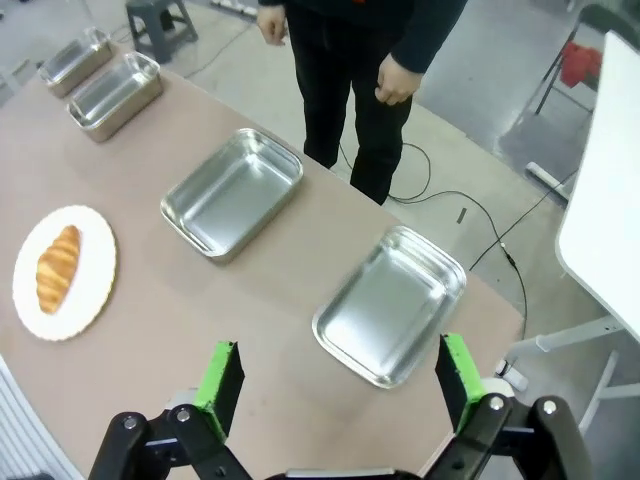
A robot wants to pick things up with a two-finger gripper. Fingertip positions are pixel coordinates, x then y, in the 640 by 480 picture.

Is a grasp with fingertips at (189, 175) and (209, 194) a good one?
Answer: Yes

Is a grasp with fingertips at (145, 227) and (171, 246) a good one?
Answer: No

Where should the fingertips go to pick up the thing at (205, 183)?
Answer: [[185, 252], [198, 234]]

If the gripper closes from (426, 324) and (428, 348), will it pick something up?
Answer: No

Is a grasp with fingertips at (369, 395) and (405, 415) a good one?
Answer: No

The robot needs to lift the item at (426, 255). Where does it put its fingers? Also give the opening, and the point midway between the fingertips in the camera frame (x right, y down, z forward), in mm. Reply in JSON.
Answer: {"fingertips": [[418, 329], [436, 343]], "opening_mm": 30, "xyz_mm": [134, 112, 433]}

